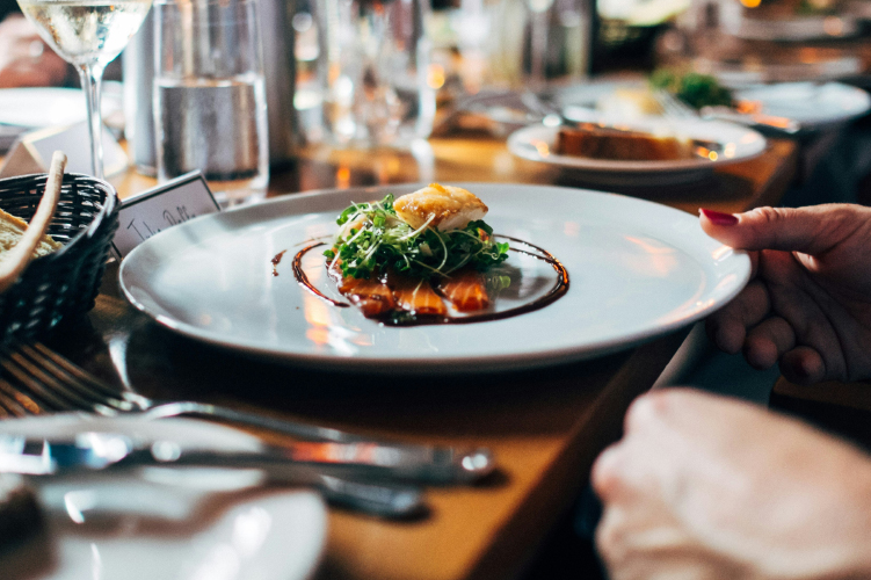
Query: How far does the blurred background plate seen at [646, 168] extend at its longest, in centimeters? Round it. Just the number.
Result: 19
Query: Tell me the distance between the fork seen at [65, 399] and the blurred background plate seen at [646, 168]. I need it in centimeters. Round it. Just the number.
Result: 49
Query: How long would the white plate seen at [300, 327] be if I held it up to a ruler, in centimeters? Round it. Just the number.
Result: 31
